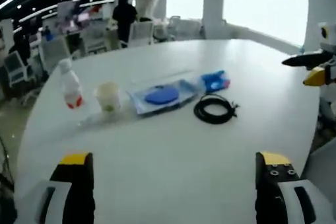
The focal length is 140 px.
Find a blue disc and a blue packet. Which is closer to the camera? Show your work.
Blue disc: at (161, 97), depth ≈ 41.2 cm
Blue packet: at (215, 81), depth ≈ 48.1 cm
Compare the depths: 41.2 < 48.1
Answer: blue disc
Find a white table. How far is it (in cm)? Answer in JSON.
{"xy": [154, 145], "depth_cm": 28.0}
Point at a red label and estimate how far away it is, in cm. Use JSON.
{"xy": [78, 101], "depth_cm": 27.0}
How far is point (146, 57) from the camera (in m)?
0.782
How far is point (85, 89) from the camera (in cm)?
46.6
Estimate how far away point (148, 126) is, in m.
0.326
